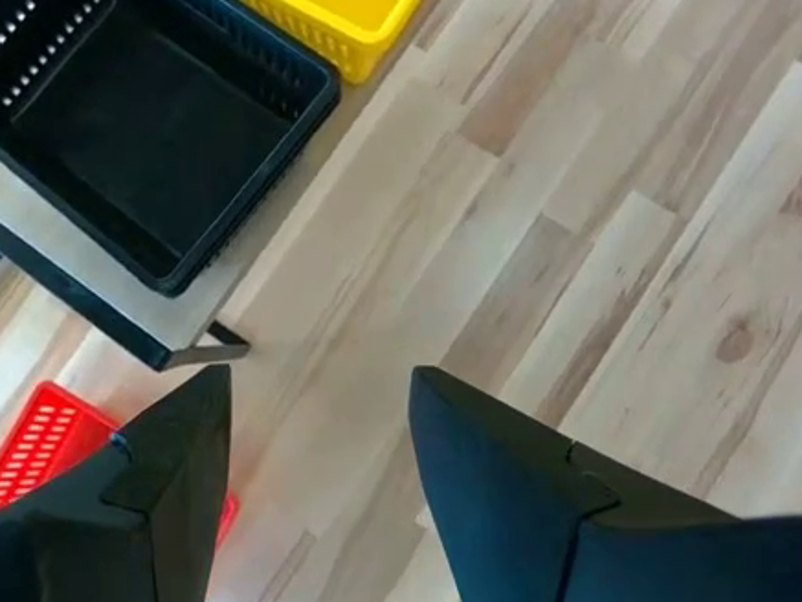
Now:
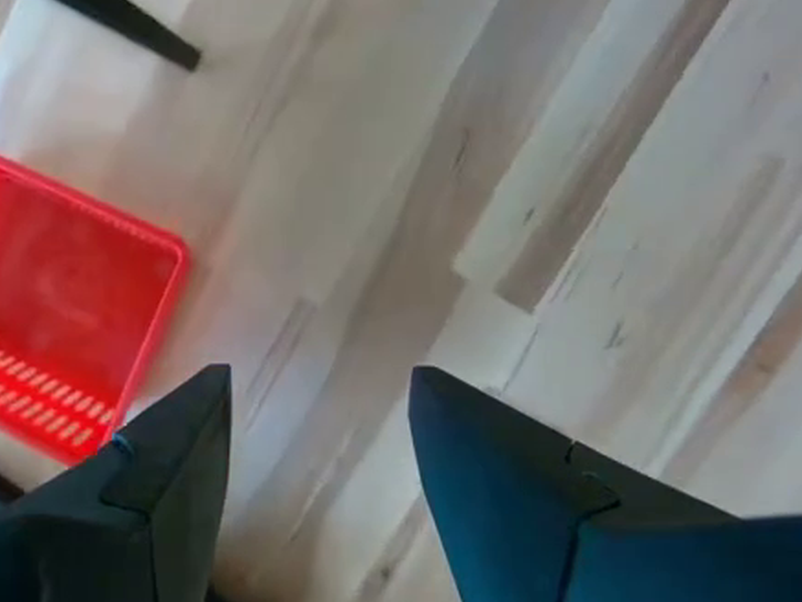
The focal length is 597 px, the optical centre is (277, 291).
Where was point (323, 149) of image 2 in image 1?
[331, 422]
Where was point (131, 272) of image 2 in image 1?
hidden
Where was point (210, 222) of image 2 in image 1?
[245, 465]
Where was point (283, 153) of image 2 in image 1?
[302, 421]
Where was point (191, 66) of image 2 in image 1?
[243, 353]
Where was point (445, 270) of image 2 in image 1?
[411, 519]
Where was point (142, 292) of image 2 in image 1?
hidden
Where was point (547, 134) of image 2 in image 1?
hidden
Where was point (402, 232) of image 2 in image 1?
[383, 488]
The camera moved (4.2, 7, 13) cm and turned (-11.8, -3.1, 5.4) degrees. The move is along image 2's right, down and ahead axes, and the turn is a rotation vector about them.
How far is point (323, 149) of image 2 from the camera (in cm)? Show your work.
Match in image 1: (331, 422)
Lens distortion: small
With the camera's turn undone = (331, 422) rotated by (11.8, 3.1, -5.4) degrees = (368, 291)
Shift in y = 291 - 149 = 142 px
Pixels from centre = 291 - 291 = 0 px
Depth = (focal length · move down - pixels from centre · move ahead) / shift = (597 · 7 - 0 · 13) / 142 = (4179 - 0) / 142 = 4179 / 142 = 29.4 cm
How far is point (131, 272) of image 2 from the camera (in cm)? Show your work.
Match in image 1: hidden, so can't triangulate
Depth by eye ≈ 31.2 cm
